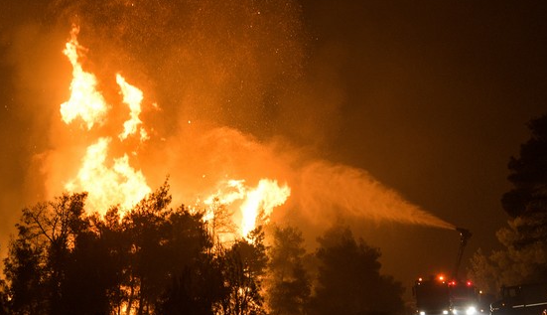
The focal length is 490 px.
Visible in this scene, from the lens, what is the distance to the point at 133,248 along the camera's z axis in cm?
3677

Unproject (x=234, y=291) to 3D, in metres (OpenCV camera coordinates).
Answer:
(-1.57, 5.44, 19.95)

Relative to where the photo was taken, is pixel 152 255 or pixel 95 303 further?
pixel 152 255

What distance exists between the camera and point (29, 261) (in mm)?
35216

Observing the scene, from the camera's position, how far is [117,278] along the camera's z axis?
32969 mm

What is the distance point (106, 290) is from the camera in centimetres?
3202

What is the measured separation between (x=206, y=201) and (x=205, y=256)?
30.1 m

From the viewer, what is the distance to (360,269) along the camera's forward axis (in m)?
64.3

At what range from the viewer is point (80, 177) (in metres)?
57.8

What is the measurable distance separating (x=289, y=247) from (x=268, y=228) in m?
3.89

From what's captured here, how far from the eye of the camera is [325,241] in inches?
2766

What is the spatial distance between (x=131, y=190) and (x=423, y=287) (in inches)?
1270

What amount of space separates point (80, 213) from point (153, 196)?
5.54 m

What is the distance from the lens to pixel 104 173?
5592 cm

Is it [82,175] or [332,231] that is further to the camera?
[332,231]

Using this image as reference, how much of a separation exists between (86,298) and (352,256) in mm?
40797

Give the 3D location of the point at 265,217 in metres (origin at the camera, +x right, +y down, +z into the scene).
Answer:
(-0.97, 7.26, 59.89)

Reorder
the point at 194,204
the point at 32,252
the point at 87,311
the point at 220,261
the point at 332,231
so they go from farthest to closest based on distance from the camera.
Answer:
the point at 332,231 → the point at 194,204 → the point at 32,252 → the point at 87,311 → the point at 220,261

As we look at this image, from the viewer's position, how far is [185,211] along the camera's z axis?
40.2 m

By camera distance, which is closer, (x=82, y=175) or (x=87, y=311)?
(x=87, y=311)

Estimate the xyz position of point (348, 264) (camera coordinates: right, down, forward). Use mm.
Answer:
(9834, 14000, 64075)

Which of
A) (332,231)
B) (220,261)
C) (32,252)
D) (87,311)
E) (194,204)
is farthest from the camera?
(332,231)

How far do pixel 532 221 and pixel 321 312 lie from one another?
28.8 metres
